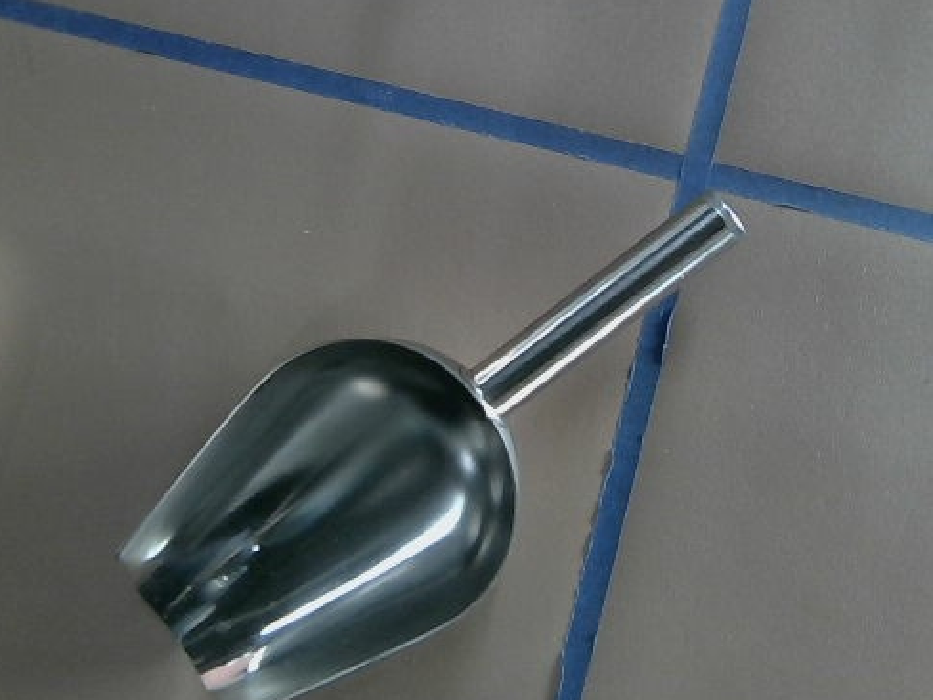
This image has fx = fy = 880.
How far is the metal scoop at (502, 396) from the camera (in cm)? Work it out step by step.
Real size ≈ 23.0 cm
Edges: (172, 631), (740, 228)
Size in pixels = √((740 - 172)² + (631 - 228)²) = 696 px
Distance from the camera = focal length × real size / size in pixels = 880 × 23.0 / 696 = 29.1 cm
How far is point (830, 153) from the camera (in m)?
0.320
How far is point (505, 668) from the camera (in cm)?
31.0
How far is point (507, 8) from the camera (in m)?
0.332
